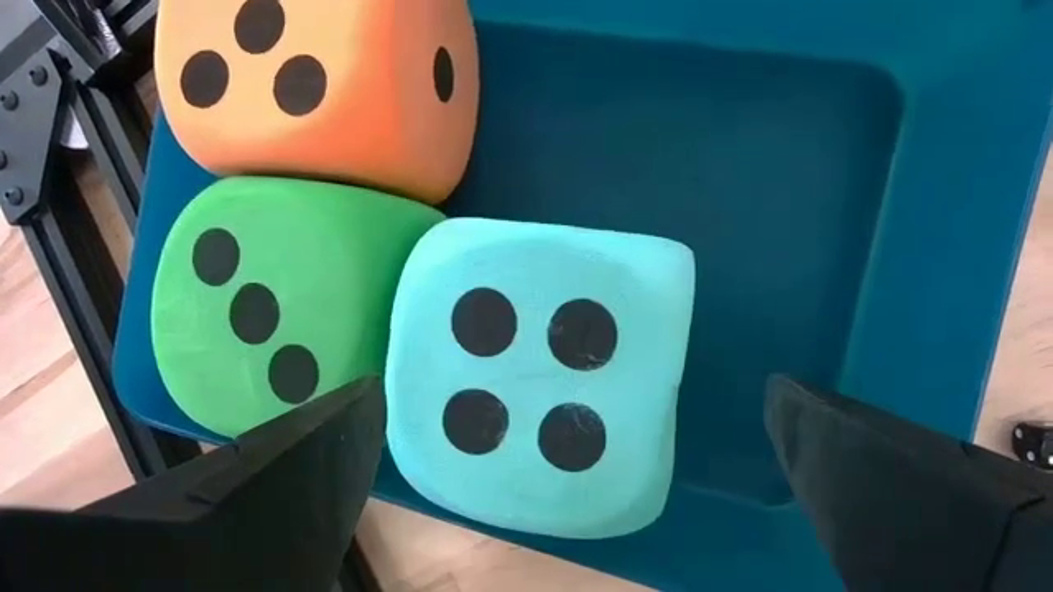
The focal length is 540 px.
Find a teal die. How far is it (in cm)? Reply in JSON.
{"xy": [537, 379], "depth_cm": 12.7}
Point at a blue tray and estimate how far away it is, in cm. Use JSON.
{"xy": [790, 196], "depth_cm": 19.4}
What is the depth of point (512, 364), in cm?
12.9
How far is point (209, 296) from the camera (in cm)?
15.2
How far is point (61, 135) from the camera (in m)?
0.248
